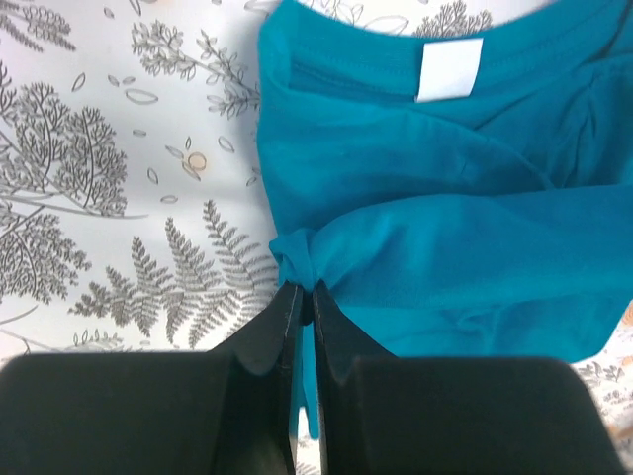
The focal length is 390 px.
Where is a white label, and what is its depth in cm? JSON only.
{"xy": [449, 61], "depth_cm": 15.8}
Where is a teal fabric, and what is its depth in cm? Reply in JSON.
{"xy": [465, 225], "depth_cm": 16.2}
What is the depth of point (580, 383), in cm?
3.2
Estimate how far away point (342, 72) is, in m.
0.153
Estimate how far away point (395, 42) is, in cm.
15.2
